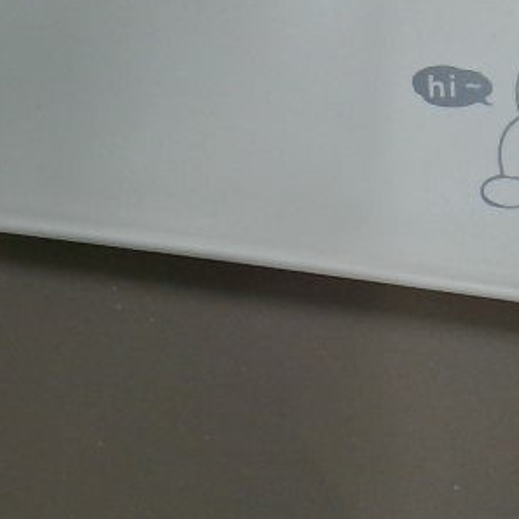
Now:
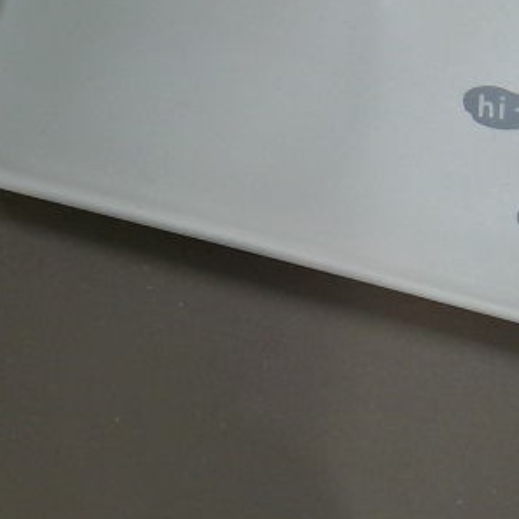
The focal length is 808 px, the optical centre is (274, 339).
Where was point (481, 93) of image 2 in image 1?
[430, 74]
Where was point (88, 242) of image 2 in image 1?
[53, 269]
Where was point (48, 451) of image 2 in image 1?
[34, 483]
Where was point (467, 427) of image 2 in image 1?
[455, 409]
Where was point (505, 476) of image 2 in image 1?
[500, 455]
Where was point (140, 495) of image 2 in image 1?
[132, 517]
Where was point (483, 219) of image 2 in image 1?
[447, 198]
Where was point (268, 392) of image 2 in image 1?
[249, 398]
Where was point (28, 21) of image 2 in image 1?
out of view
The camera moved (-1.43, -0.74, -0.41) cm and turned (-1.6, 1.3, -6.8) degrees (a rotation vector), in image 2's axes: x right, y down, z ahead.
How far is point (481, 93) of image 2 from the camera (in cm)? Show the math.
Match in image 1: (430, 74)
Lens distortion: small
With the camera's turn undone = (430, 74) rotated by (1.6, -1.3, 6.8) degrees = (444, 70)
Shift in x = 444 - 481 = -37 px
Pixels from centre = 444 - 274 = 170 px
Depth = (focal length * move right - pixels from centre * move ahead) / shift = (808 * (-1.43) - 170 * (-0.41)) / (-37) = (-1155.44 - (-69.7)) / (-37) = -1085.74 / (-37) = 29.3 cm
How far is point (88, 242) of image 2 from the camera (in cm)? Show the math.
Match in image 1: (53, 269)
Lens distortion: small
With the camera's turn undone = (53, 269) rotated by (1.6, -1.3, 6.8) degrees = (44, 219)
Shift in x = 44 - 88 = -44 px
Pixels from centre = 44 - 274 = -230 px
Depth = (focal length * move right - pixels from centre * move ahead) / shift = (808 * (-1.43) - (-230) * (-0.41)) / (-44) = (-1155.44 - 94.3) / (-44) = -1249.74 / (-44) = 28.4 cm
